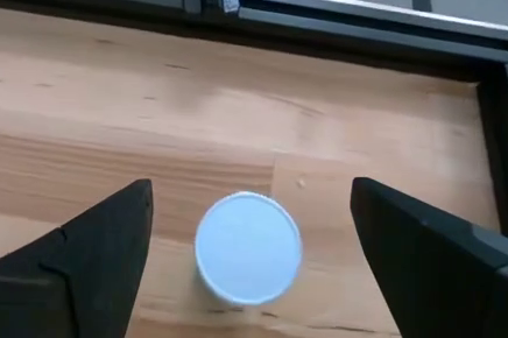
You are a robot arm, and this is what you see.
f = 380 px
For the white cap, the width is 25 millimetres.
The camera sees the white cap at a depth of 90 millimetres.
